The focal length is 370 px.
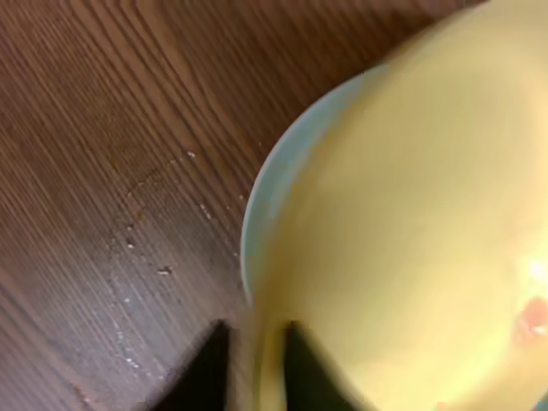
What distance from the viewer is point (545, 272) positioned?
0.185 meters

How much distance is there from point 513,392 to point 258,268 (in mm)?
142

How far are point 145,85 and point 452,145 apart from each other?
159 mm

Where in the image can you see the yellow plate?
[437, 217]

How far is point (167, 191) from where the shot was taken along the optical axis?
0.205 m

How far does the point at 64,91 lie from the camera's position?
0.199m

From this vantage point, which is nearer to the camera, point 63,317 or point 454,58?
point 454,58

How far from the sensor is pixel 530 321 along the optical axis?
18.8 centimetres

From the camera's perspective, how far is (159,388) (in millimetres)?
220

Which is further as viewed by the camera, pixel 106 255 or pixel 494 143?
pixel 106 255

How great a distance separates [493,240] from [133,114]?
19.7 cm

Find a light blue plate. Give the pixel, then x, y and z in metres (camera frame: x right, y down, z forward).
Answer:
(260, 217), at (-0.007, 0.006, 0.193)

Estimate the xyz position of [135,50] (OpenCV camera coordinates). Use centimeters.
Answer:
(-7.5, -8.3, 19.5)

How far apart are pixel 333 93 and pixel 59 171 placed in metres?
0.157

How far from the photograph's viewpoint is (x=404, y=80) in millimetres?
172

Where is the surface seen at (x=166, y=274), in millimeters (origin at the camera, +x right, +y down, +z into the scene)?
(-62, 40, 211)

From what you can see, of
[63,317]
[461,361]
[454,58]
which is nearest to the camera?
[454,58]

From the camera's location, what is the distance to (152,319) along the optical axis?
8.45 inches

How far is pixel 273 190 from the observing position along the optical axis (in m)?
0.191
